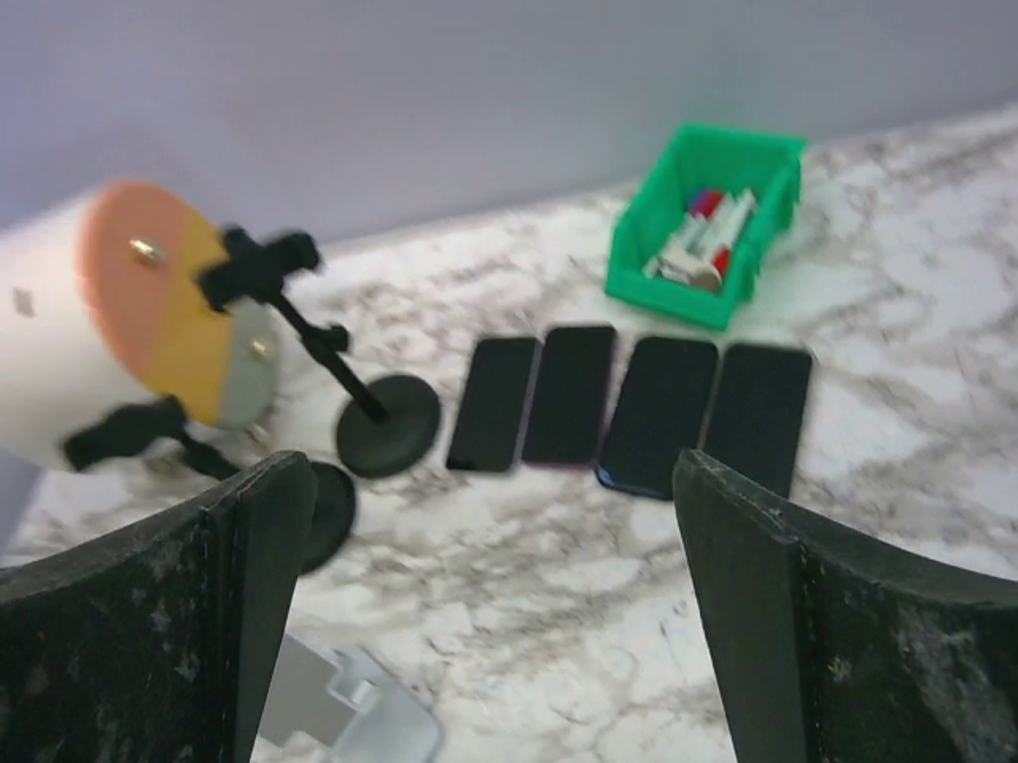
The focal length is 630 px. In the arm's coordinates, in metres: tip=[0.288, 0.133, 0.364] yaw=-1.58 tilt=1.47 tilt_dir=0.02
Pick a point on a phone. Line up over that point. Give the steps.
Phone: pixel (670, 377)
Spot straight below the gripper: (661, 689)
Offset right in the picture ≈ 0.042 m
Offset up in the picture ≈ 0.241 m
Picture right, in the arm's axes = (cos(yaw), sin(yaw)) = (cos(-1.58), sin(-1.58)) = (-0.009, -1.000)
Picture up, in the arm's axes = (-sin(yaw), cos(yaw)) = (1.000, -0.009)
Move = offset right × picture right + offset up × picture up = 0.042 × (-0.009, -1.000) + 0.241 × (1.000, -0.009) = (0.241, -0.044) m
New position = tip + move = (0.288, 0.133) + (0.241, -0.044) = (0.529, 0.089) m
Length of the move = √(0.241² + (-0.044)²) = 0.245 m
Lined up before moving (within 0.02 m)? 0.245 ≥ 0.02, so no
